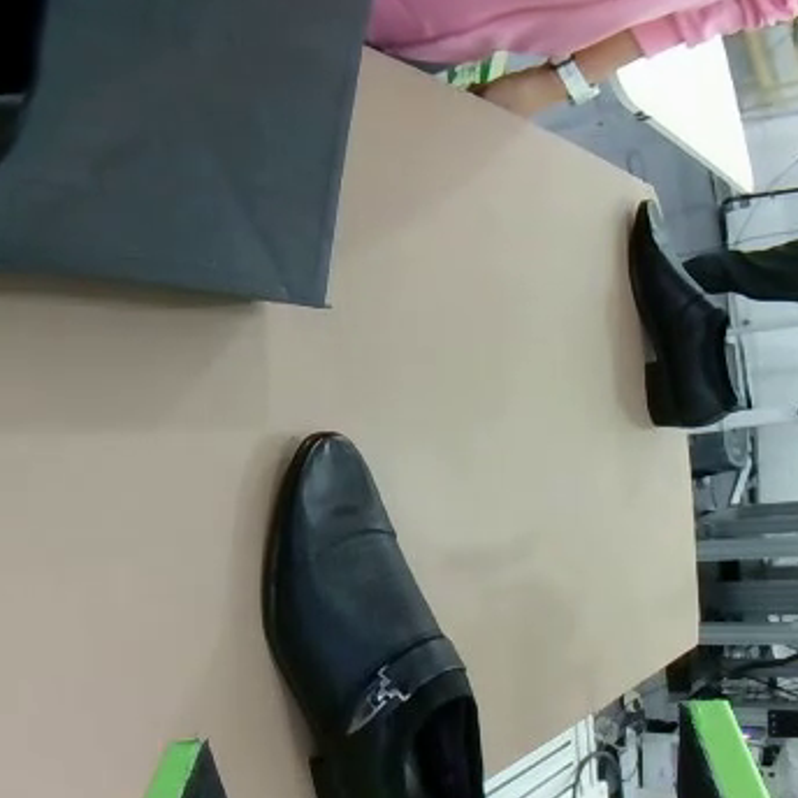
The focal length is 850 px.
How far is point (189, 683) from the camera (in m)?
0.455
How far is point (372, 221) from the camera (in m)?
0.591
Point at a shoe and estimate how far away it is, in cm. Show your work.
Location: (372, 671)
Edge pixels: (284, 677), (436, 629)
Size in the image = sqrt((436 - 284)^2 + (677 - 629)^2) = 159 px
Real size ≈ 9.8 cm
Depth = focal length * real size / size in the image = 850 * 9.8 / 159 = 52.4 cm
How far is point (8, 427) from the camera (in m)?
0.376
